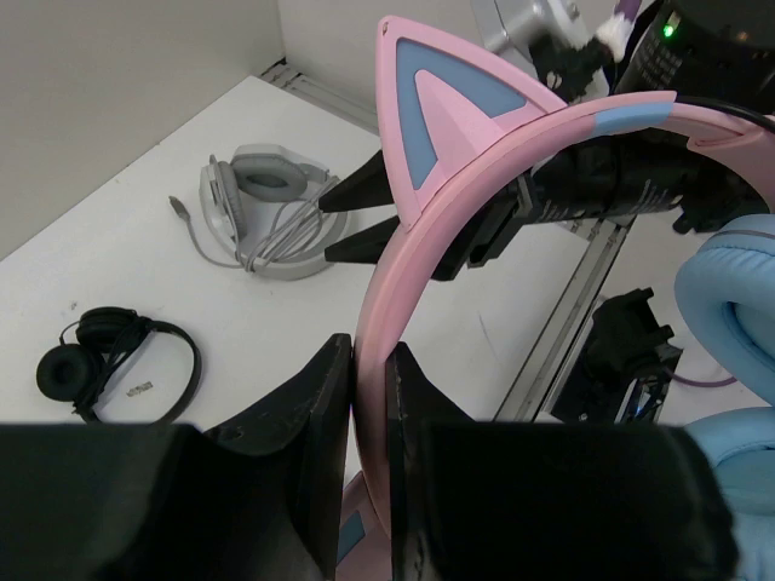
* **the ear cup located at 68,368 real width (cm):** 7
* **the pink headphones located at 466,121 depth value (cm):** 12
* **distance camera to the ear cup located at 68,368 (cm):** 55
